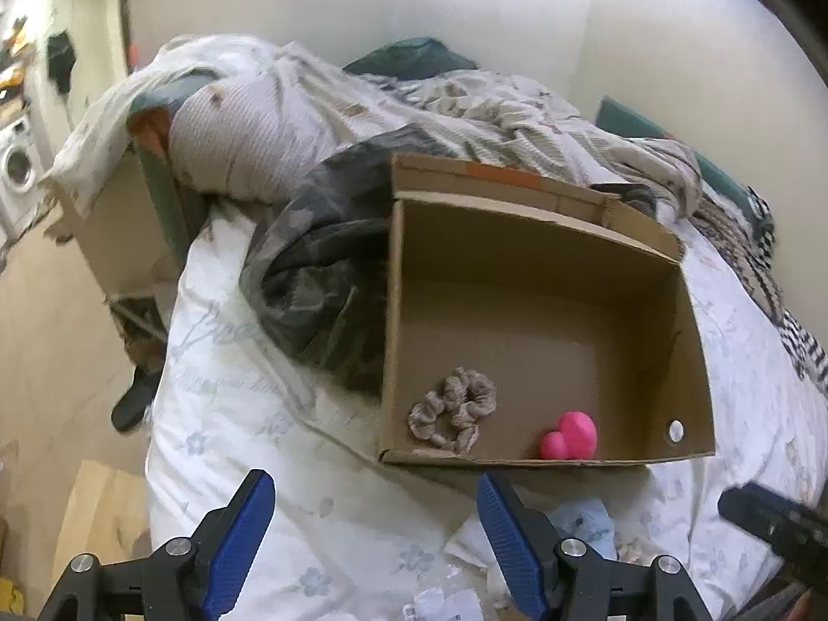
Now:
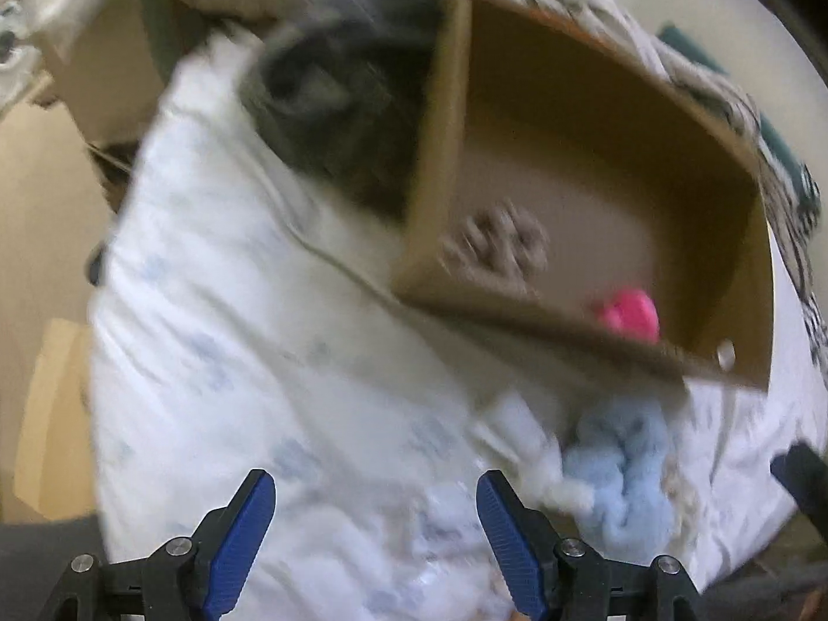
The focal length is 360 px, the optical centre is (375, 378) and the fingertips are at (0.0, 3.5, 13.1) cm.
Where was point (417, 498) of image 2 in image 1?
[407, 602]
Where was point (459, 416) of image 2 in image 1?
[435, 541]
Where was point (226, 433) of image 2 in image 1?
[262, 567]
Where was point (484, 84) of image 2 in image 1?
[428, 266]
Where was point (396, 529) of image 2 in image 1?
out of view
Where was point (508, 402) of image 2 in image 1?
[473, 526]
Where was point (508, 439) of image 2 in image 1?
[475, 552]
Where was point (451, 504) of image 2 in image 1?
[433, 603]
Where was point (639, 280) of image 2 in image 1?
[585, 398]
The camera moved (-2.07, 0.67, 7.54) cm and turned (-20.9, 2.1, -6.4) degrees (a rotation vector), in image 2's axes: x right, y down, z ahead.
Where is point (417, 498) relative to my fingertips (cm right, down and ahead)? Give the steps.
Match in image 1: (407, 602)
Lens distortion: too large to triangulate
Depth by eye ≈ 18.2 cm
Right of the camera ≈ 2.2 cm
Down from the camera ≈ 6.3 cm
Offset = (right, down, depth) − fingertips = (2.2, 6.3, 18.2) − (0.0, 3.5, 13.1) = (2.2, 2.8, 5.1) cm
If I closed now, would that point be between the fingertips? no
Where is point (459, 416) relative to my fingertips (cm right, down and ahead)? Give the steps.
Match in image 1: (435, 541)
Lens distortion: small
With the camera's turn undone = (435, 541) rotated by (20.9, -2.1, 6.4) degrees = (407, 404)
Shift in x = 407 − 459 = -52 px
Pixels from centre = 407 − 375 = 32 px
Depth = (focal length × move right − pixels from centre × move ahead) ÷ shift = (360 × (-2.07) − 32 × 7.54) ÷ (-52) = (-745.2 − 241.28) ÷ (-52) = -986.48 ÷ (-52) = 19.0 cm
Right of the camera = (x − centre x) × depth ÷ focal length = (459 − 375) × 19.0 ÷ 360 = 4.4 cm
Down from the camera = (y − centre y) × depth ÷ focal length = (416 − 378) × 19.0 ÷ 360 = 2.0 cm
Offset = (right, down, depth) − fingertips = (4.4, 2.0, 19.0) − (0.0, 3.5, 13.1) = (4.4, -1.5, 5.9) cm
If I closed now, would that point be between the fingertips? no
